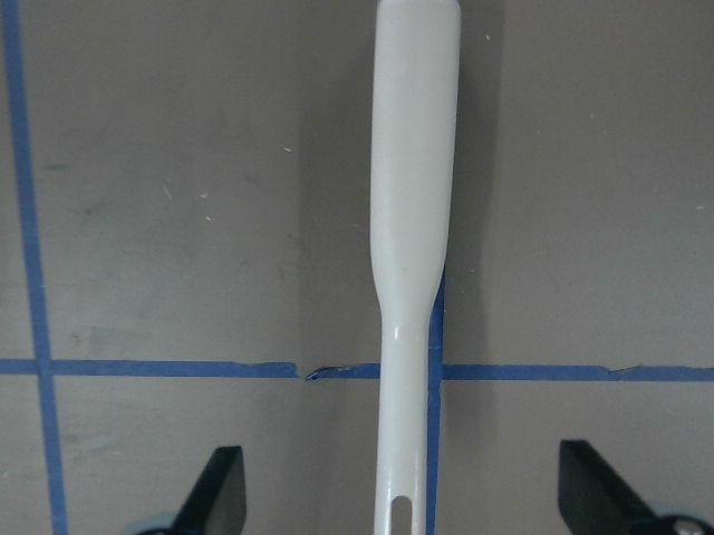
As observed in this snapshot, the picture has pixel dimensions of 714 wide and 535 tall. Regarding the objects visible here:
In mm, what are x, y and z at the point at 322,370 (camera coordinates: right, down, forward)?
(-22, 62, 317)

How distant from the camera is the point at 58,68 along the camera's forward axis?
283mm

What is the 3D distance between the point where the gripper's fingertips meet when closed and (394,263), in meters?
0.11

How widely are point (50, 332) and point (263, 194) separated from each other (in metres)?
0.15

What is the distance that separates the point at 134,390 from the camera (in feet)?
1.05

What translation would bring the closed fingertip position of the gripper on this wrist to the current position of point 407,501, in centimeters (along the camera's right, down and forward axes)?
(1.1, 5.1, 8.2)

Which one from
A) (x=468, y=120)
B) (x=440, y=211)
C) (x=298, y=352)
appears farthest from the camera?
(x=298, y=352)

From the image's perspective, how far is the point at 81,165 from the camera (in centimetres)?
29.3

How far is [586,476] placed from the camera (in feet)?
0.42

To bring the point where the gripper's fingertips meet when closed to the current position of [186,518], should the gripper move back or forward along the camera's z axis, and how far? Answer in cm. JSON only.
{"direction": "back", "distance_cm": 5.0}

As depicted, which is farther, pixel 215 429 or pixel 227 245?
pixel 215 429

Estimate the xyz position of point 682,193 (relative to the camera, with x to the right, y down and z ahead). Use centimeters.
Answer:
(18.7, -4.4, 29.9)

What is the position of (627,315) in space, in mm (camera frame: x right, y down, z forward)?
(163, 28, 313)

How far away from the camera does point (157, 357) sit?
31.5 cm

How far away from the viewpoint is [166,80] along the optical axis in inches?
11.21

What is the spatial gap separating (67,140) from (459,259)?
23.3cm

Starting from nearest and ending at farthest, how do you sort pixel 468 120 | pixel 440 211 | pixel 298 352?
pixel 440 211, pixel 468 120, pixel 298 352

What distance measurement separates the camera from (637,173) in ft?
0.97

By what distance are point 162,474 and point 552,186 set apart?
0.30 metres

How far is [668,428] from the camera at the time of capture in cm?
32.7

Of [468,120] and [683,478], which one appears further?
[683,478]

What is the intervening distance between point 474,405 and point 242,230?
0.18 meters

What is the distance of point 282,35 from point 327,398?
0.697 feet

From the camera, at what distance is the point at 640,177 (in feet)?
0.97

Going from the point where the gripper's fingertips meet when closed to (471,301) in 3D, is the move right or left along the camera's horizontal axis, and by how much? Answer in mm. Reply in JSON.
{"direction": "right", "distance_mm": 55}

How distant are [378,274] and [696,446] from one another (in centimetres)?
24.5

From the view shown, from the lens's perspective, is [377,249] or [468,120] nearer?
[377,249]
